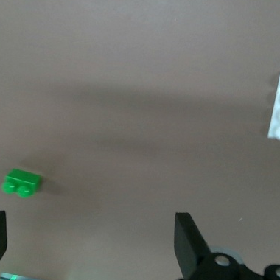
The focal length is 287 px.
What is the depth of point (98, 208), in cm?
62.4
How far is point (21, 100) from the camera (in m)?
0.580
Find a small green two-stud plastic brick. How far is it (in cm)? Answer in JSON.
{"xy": [21, 183], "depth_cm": 58.2}
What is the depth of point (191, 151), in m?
0.572
